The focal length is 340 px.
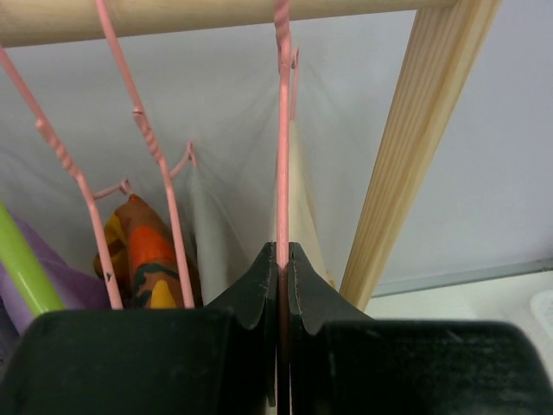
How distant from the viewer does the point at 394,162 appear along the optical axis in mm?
267

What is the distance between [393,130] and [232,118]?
18.8 centimetres

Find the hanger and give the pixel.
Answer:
(282, 130)

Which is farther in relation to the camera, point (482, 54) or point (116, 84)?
point (482, 54)

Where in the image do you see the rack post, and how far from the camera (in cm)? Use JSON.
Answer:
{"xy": [406, 156], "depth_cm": 24.9}

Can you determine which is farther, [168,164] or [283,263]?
[168,164]

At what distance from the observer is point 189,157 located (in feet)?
1.314

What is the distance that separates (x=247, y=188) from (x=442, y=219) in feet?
1.136

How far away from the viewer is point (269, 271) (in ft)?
0.347

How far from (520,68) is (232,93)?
33.8cm

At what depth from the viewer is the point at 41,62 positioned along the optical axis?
305mm

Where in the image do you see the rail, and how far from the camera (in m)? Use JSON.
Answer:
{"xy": [173, 17], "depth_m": 0.147}

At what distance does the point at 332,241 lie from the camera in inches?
22.44

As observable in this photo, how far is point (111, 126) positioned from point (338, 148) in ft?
0.872

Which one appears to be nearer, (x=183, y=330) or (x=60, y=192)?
(x=183, y=330)

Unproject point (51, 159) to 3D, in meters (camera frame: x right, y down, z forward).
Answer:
(-0.259, -0.055, 0.376)

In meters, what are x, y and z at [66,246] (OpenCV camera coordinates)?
(-0.308, 0.056, 0.481)

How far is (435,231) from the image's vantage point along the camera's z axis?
1.957 ft

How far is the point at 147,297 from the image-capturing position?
28.5cm

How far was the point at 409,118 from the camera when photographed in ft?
0.780
